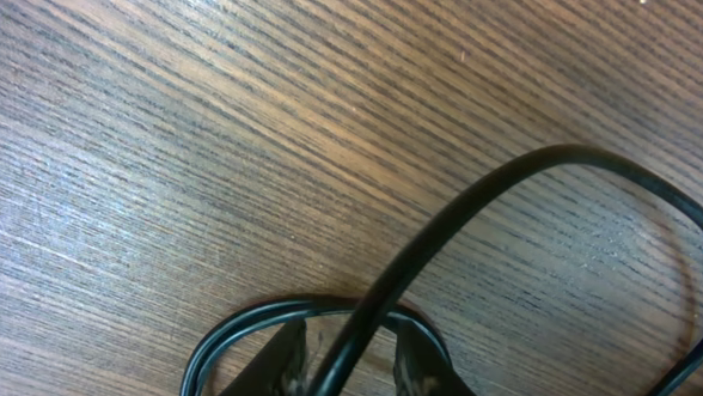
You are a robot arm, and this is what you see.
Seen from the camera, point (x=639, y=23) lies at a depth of 0.09 meters.
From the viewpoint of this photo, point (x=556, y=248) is 0.11 meters away.
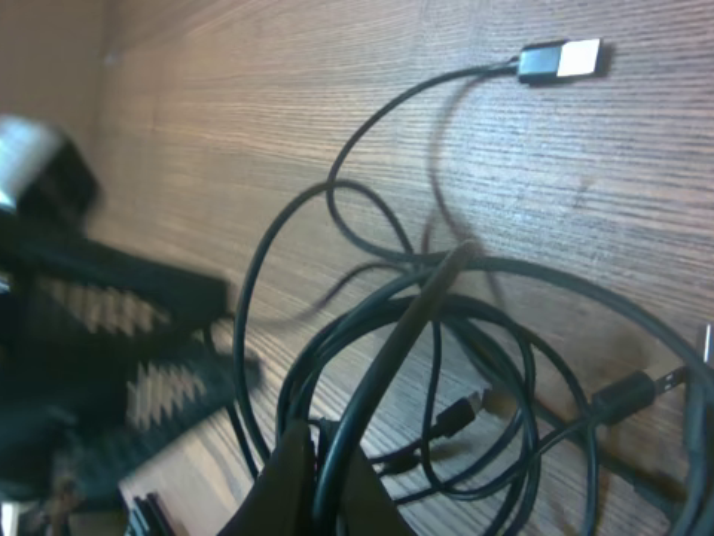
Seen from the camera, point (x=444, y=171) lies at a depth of 0.23 meters.
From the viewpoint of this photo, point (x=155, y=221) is 0.50 meters away.
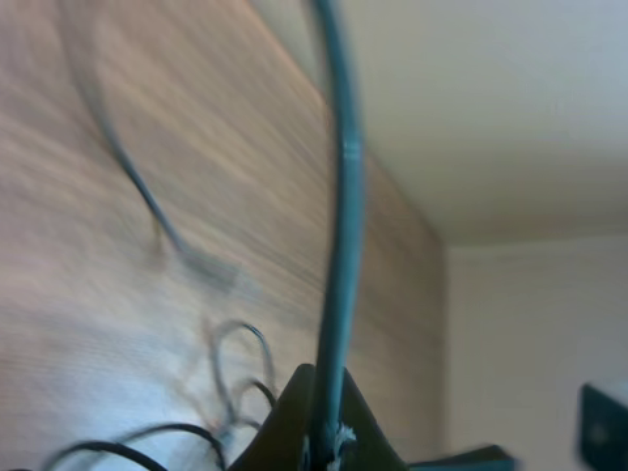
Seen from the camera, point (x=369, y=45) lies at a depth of 0.46 meters.
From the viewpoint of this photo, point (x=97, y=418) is 0.25 meters away.
